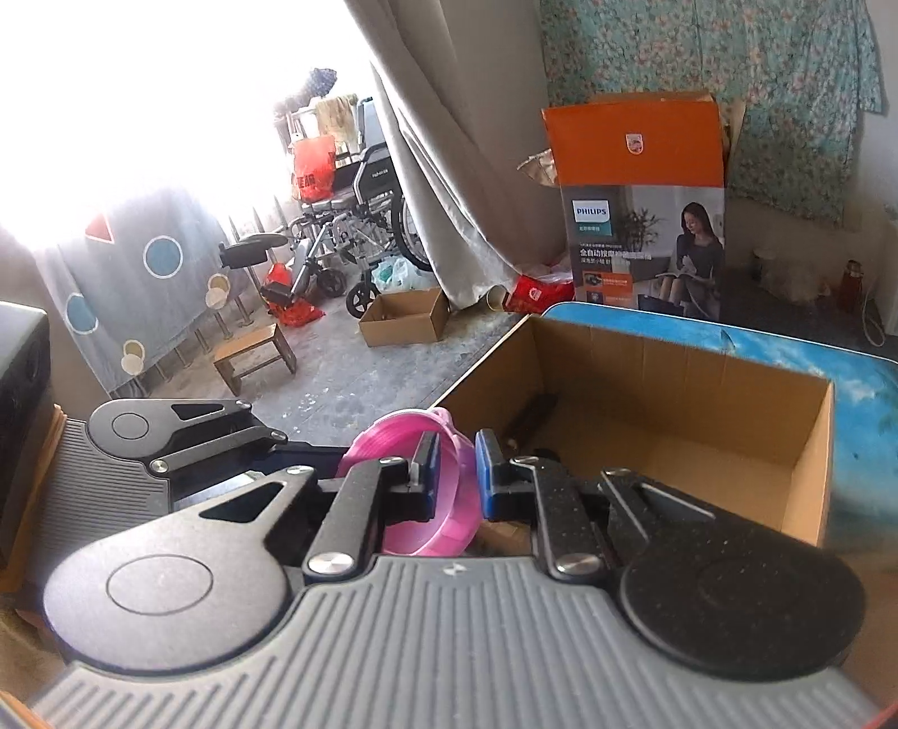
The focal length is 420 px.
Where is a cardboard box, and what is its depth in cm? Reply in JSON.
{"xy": [388, 320], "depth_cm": 159.2}
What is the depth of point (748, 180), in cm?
121.7
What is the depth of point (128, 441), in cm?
13.9
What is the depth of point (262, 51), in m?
1.76
